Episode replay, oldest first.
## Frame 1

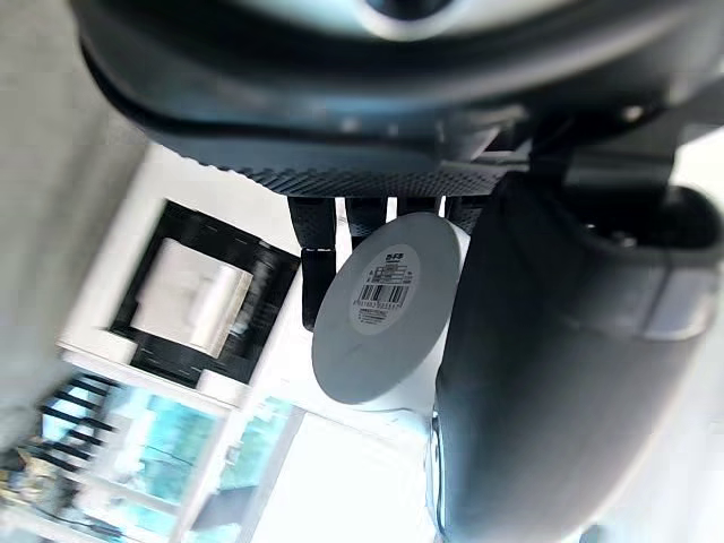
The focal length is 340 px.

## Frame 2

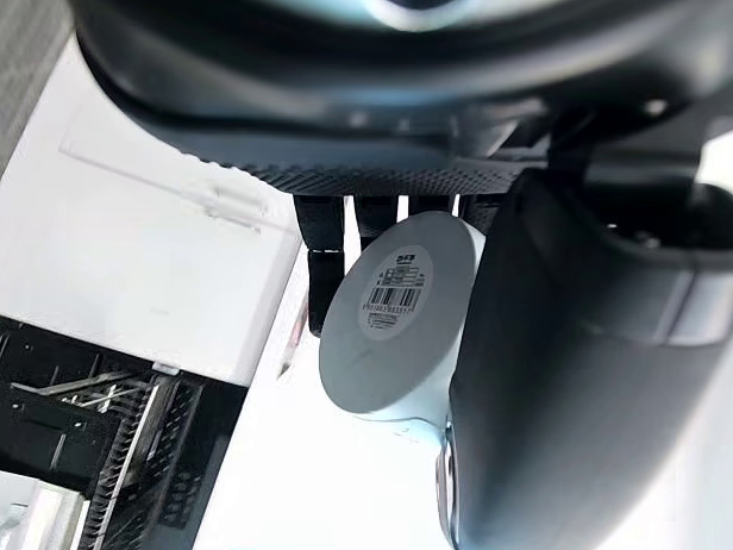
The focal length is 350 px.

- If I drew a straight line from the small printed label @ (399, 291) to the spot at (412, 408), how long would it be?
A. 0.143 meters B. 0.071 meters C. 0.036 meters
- C
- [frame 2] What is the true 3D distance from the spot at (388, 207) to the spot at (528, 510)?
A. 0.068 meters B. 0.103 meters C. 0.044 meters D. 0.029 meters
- B
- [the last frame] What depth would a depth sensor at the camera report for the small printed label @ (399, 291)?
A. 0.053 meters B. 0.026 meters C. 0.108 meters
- C
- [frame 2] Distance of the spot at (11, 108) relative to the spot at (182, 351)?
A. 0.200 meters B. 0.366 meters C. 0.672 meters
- C
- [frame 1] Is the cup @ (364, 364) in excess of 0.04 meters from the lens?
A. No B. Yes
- B
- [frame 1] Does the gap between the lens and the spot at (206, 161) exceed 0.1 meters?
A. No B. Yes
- A
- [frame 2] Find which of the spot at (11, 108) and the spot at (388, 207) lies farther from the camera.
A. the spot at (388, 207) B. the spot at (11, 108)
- B
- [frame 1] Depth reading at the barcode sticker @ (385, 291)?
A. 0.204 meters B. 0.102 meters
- B
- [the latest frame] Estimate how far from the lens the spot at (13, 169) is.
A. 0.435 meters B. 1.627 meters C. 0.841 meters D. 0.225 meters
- C
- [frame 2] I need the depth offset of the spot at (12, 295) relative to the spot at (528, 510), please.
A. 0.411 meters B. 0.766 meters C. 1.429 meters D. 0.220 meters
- B
